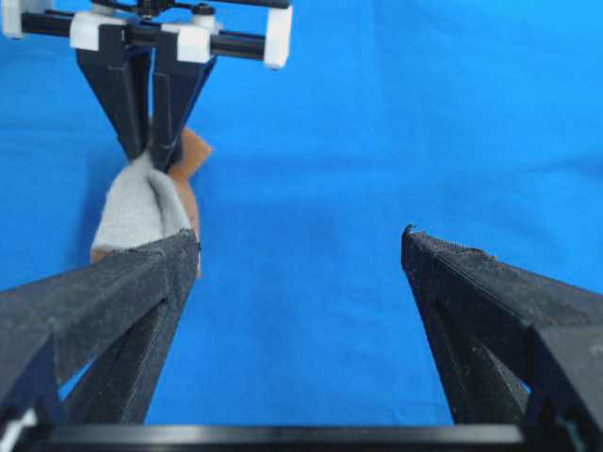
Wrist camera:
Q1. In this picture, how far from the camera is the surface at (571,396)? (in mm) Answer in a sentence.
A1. The surface at (571,396) lies at roughly 87 mm from the camera.

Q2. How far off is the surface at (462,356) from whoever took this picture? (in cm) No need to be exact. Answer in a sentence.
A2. Looking through the camera, the surface at (462,356) is about 13 cm away.

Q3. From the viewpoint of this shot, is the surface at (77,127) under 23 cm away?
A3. no

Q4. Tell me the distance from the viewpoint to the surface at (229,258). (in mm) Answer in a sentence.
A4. From where the picture was taken, the surface at (229,258) is about 335 mm away.

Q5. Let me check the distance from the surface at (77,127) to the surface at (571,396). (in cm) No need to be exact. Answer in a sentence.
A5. A straight line from the surface at (77,127) to the surface at (571,396) would be 35 cm long.

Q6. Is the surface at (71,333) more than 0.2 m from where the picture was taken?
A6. no

